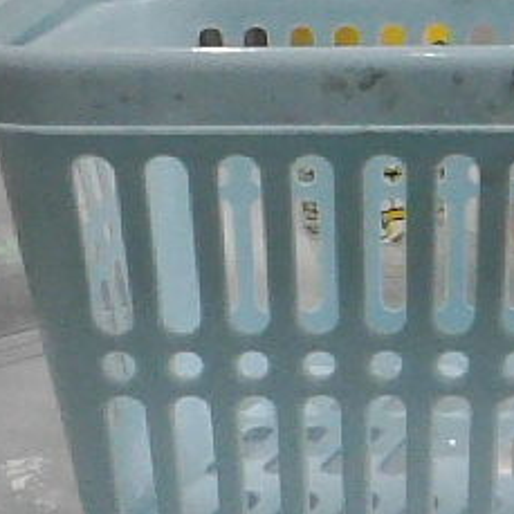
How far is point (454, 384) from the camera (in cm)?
31.7
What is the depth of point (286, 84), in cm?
25.8
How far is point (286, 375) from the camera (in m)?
0.317
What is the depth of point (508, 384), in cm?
31.6
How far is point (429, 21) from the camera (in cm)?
46.3
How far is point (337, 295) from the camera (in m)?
0.306
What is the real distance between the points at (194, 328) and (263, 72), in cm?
8.4
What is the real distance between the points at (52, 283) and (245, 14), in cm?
19.7
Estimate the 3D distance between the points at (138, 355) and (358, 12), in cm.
21.2
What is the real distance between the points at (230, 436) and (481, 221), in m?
0.100
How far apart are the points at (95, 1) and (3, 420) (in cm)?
17.8
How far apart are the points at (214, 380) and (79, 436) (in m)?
0.049
